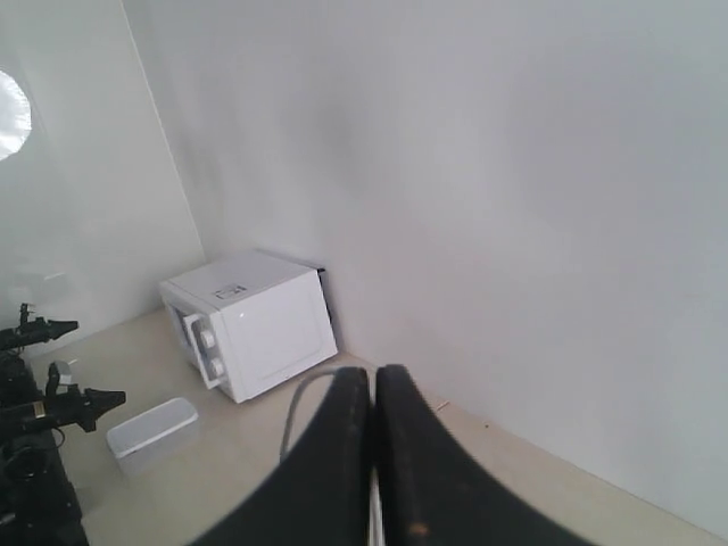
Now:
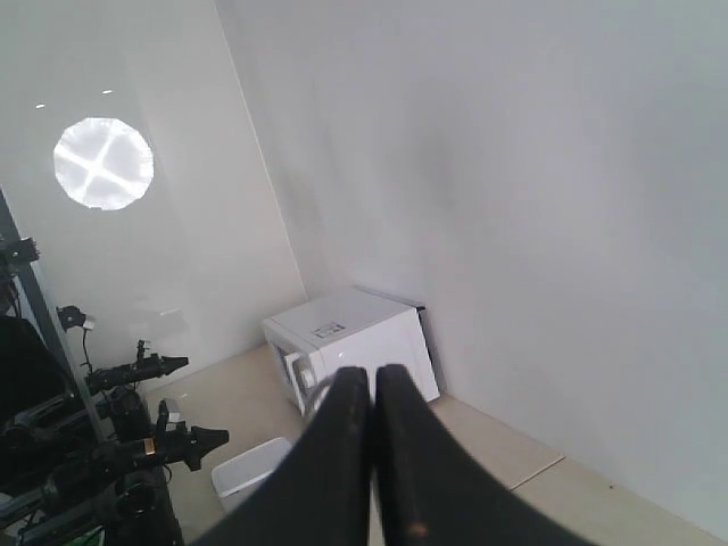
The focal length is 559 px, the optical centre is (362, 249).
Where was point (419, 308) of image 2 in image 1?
[319, 270]
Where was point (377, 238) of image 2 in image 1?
[279, 200]
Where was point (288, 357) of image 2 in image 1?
[187, 319]
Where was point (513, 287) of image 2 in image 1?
[407, 248]
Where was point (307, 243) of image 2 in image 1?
[207, 205]
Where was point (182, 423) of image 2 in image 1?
[74, 386]
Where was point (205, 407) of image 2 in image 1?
[97, 372]
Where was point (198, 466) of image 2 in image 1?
[93, 428]
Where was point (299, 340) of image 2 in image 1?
[199, 302]
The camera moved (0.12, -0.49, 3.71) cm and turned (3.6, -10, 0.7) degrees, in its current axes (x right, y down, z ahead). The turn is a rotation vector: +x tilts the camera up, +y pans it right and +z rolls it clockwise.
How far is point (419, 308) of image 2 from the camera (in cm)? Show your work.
Same point in image 1: (319, 270)
Lens distortion: small
Corrected for the turn = (319, 270) rotated by (-3.6, 10, -0.7) degrees = (417, 305)
Disparity in y = 305 - 308 = -3 px, too small to triangulate
Depth ≈ 135.2 cm
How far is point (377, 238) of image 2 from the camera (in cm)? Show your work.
Same point in image 1: (279, 200)
Lens distortion: small
Corrected for the turn = (279, 200) rotated by (-3.6, 10, -0.7) degrees = (377, 236)
Disparity in y = 236 - 238 = -2 px, too small to triangulate
Depth ≈ 144.2 cm
